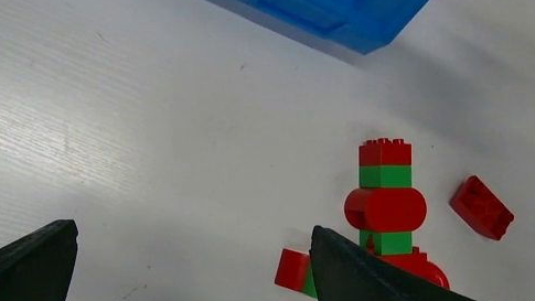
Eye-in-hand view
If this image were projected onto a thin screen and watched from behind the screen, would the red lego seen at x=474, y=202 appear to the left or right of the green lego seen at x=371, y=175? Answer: left
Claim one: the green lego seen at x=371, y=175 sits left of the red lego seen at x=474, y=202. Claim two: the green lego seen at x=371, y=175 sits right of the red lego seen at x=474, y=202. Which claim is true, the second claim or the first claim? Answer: the first claim
